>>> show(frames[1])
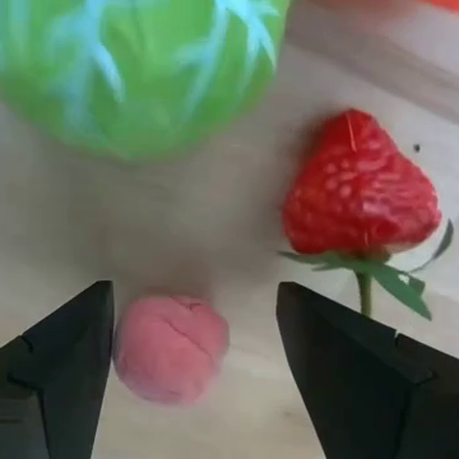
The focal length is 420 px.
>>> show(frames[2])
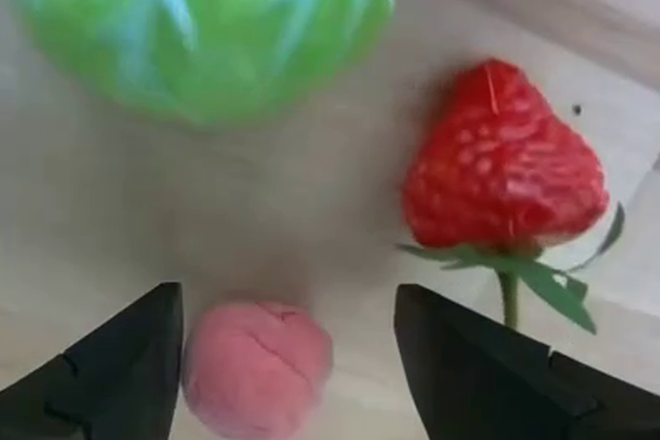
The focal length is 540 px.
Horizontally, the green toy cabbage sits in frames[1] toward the left.
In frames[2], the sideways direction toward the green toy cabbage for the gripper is left.
